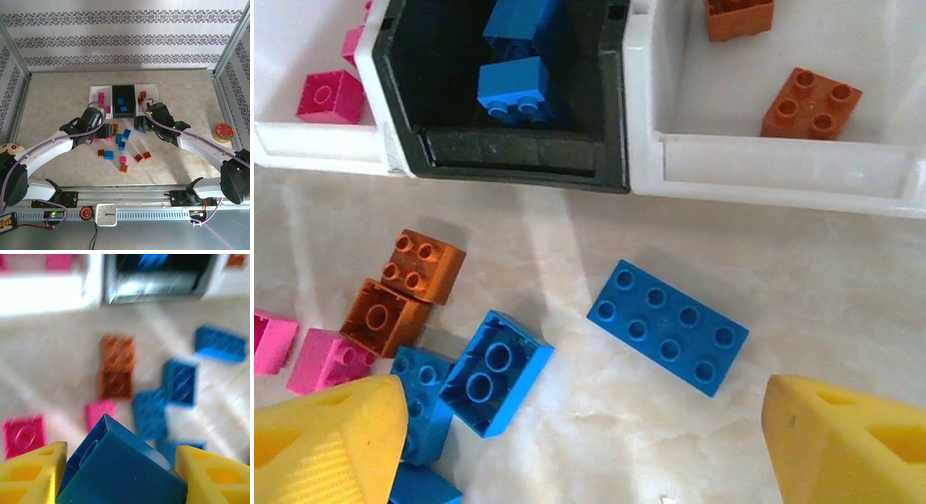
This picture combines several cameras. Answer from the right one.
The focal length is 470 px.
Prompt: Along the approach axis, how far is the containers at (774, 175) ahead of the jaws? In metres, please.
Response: 0.108 m

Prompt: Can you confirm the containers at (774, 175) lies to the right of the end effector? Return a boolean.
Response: true

